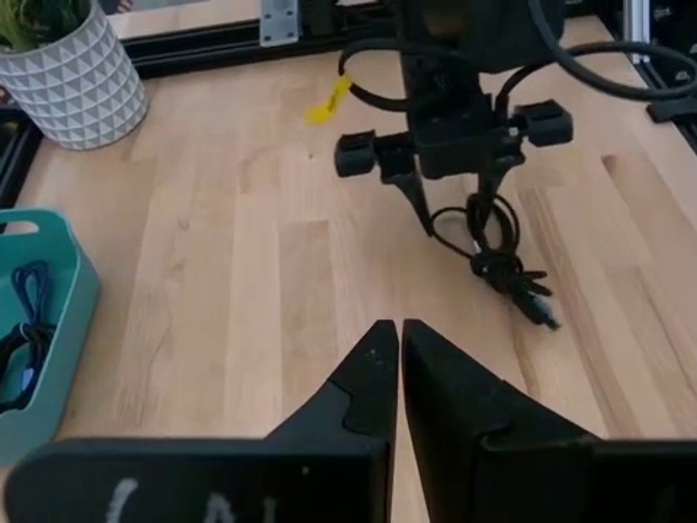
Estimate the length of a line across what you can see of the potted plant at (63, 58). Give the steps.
True size ≈ 12.2 cm
Edges: (8, 89), (112, 32)
Size in the image = √((112 - 8)² + (89 - 32)²) = 119 px
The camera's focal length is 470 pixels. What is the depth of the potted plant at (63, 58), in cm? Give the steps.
Depth = focal length · true size / size in the image = 470 · 12.2 / 119 = 48.2 cm
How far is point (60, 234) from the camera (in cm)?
41.0
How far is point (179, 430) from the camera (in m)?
0.36
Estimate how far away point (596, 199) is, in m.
0.44
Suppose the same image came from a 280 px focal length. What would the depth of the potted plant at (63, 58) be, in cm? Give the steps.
Depth = focal length · true size / size in the image = 280 · 12.2 / 119 = 28.7 cm
